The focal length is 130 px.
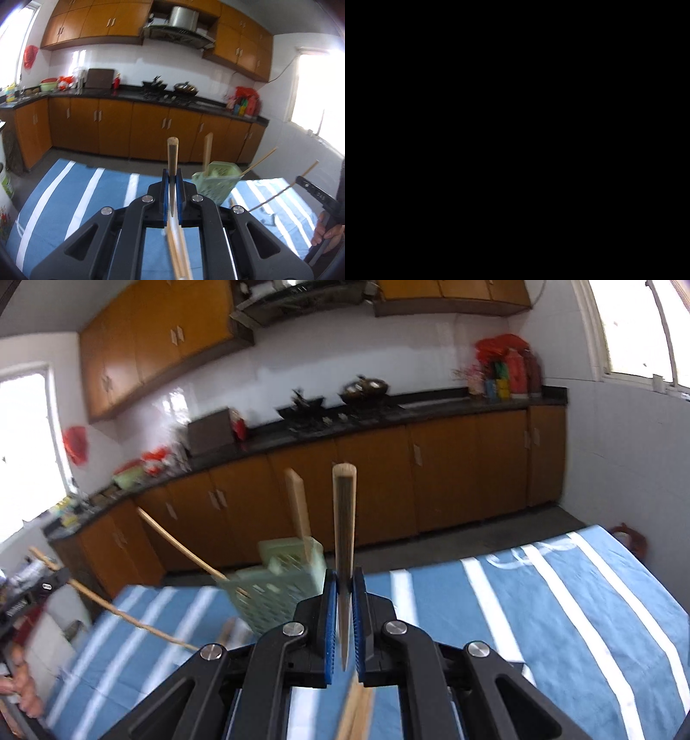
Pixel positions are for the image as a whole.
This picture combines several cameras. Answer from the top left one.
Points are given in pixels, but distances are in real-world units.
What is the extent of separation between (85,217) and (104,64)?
194.7cm

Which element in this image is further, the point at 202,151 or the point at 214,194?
the point at 202,151

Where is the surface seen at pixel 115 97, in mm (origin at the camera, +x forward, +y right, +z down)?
(1224, -573, -438)

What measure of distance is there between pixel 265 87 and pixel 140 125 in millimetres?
2094

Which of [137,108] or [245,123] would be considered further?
[245,123]

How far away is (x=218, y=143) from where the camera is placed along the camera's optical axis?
167.7cm

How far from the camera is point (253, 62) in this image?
1.45 metres

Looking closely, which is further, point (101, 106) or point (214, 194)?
point (101, 106)

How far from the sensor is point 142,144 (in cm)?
150.0

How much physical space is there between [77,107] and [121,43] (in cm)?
109.3

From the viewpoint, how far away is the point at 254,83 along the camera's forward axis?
6.427 ft

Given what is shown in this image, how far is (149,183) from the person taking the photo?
440 mm

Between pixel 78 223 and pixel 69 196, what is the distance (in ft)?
0.32

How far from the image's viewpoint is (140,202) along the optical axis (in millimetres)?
70

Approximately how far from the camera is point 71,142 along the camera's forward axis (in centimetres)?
131.7

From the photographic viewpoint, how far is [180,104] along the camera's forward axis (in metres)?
1.42

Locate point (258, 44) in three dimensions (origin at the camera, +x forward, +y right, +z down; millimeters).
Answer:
(1316, 1356, -1507)

